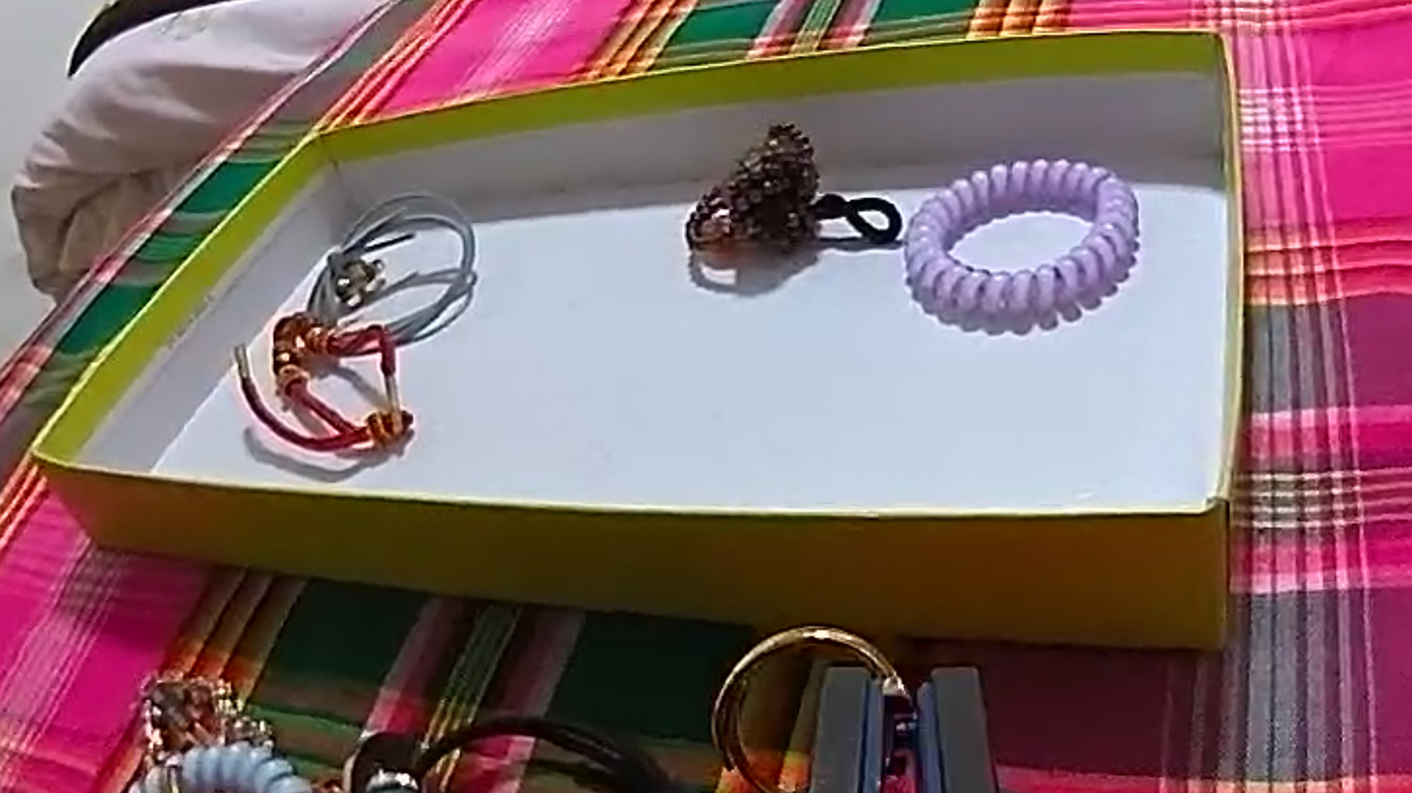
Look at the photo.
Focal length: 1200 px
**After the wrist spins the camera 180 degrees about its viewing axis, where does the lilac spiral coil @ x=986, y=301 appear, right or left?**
left

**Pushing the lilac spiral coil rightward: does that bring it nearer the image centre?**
no

